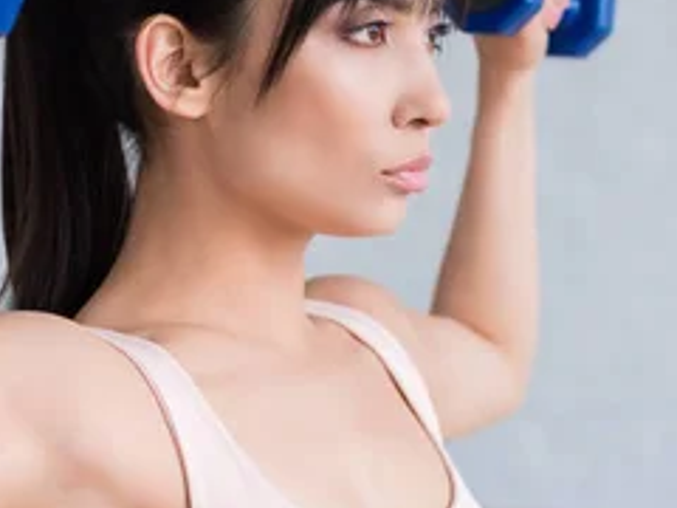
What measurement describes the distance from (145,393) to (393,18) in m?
0.27

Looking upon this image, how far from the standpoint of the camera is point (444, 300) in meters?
1.51

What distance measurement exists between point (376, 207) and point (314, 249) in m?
1.76

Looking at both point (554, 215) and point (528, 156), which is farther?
point (554, 215)

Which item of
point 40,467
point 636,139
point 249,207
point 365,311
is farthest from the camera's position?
point 636,139

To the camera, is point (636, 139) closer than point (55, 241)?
No

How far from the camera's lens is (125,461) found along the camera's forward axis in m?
0.95

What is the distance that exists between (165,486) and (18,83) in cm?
32

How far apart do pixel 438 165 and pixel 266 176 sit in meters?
1.66

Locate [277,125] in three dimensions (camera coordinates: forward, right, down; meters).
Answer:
(1.07, -0.04, -0.07)

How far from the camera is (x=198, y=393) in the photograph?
1021 millimetres

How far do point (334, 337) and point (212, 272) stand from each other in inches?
5.9

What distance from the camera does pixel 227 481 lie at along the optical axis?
0.99 meters

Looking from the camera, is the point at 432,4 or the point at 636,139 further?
the point at 636,139

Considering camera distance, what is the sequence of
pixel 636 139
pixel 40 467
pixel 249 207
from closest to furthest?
pixel 40 467
pixel 249 207
pixel 636 139

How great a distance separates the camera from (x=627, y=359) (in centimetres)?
263

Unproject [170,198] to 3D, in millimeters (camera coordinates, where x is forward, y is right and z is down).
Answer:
(1129, -103, -34)

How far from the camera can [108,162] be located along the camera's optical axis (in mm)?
1169

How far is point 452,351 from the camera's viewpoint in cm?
144

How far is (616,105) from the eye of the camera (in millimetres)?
2602

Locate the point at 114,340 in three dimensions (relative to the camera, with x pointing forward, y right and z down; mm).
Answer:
(1016, -124, 48)

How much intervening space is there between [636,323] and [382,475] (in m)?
1.54

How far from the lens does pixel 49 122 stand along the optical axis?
45.6 inches
